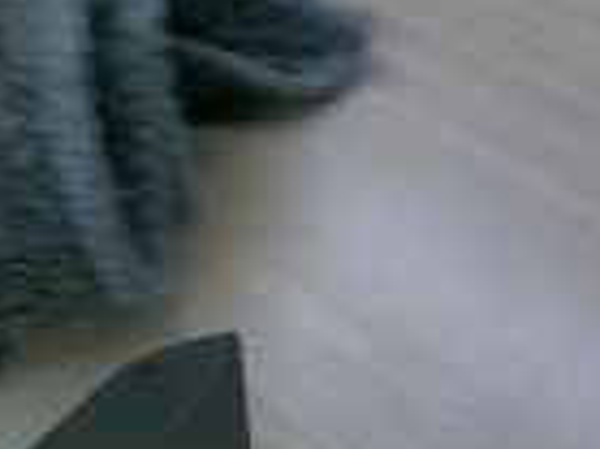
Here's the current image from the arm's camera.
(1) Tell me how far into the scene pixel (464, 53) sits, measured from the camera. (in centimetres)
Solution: around 15.5 centimetres
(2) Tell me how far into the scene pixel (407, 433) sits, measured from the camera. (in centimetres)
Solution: around 12.5 centimetres
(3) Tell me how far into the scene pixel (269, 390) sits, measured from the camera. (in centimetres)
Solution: around 13.4 centimetres
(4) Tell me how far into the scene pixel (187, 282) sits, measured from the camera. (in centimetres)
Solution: around 14.7 centimetres
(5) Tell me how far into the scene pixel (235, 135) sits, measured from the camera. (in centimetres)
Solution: around 15.8 centimetres
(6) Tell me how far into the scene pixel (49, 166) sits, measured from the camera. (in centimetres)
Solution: around 12.4 centimetres
